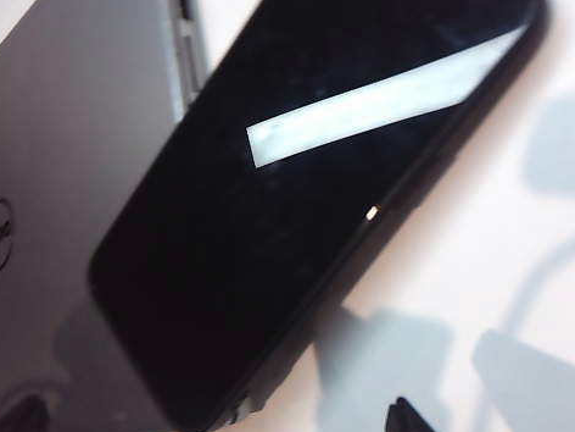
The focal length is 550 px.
**Question:** Is the right half of the image free of the black phone?
**Answer:** no

**Question:** Would the NumPy slice img[:, img.shape[1] // 2:] include the black phone?
**Answer:** yes

